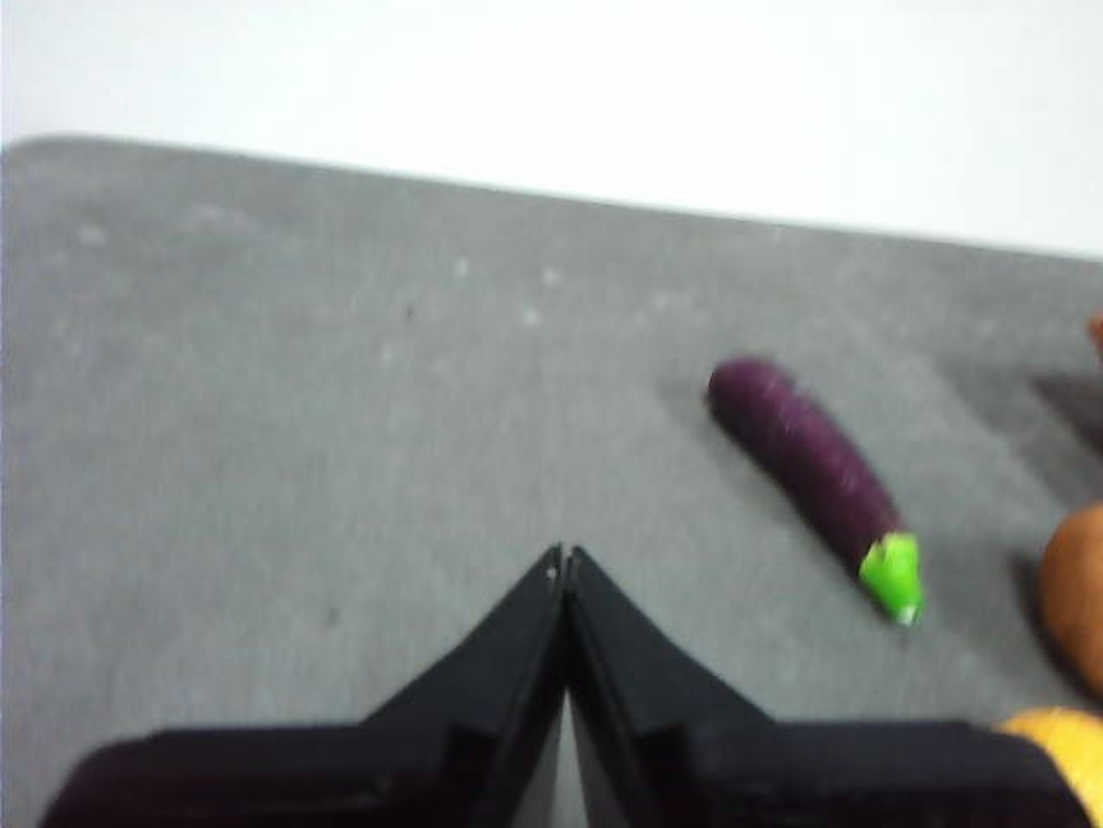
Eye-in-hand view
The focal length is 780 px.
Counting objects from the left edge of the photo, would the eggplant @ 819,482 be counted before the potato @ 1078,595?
yes

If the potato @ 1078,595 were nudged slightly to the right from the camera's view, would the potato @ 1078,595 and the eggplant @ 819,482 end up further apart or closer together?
further apart

